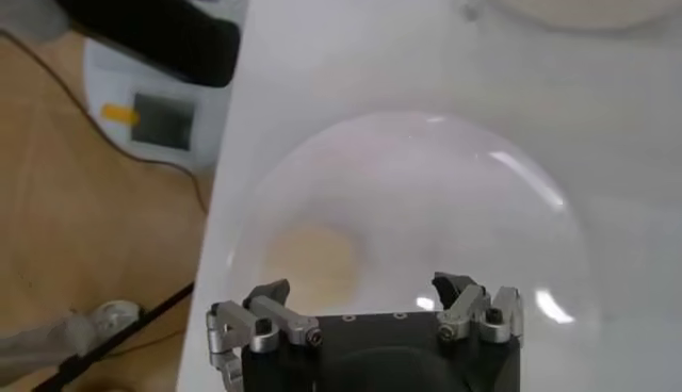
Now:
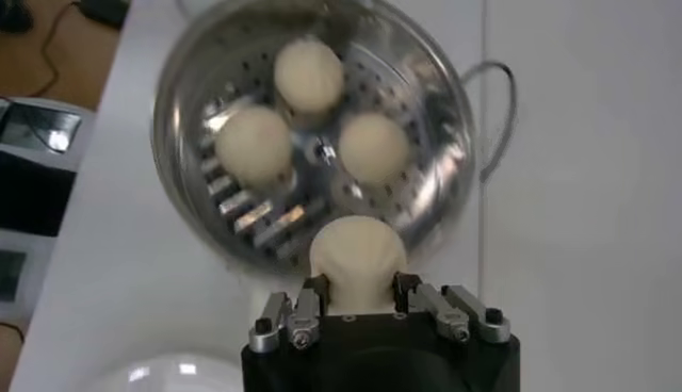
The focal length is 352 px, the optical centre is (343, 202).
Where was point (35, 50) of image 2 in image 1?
out of view
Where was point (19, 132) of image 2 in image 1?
out of view
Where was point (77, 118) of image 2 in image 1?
out of view
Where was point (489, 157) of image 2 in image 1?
out of view
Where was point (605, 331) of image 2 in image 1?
out of view
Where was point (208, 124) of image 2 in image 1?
out of view
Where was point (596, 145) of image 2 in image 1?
out of view
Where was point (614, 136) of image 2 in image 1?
out of view
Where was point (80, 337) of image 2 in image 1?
[292, 103]
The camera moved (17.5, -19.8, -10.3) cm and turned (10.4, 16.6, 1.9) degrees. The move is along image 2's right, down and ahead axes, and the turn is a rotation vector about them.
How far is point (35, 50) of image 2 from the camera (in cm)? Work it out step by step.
Match in image 1: out of view, so can't triangulate
Estimated depth ≈ 121.7 cm
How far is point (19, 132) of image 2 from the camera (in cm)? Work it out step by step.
Match in image 1: out of view, so can't triangulate
Estimated depth ≈ 96.6 cm
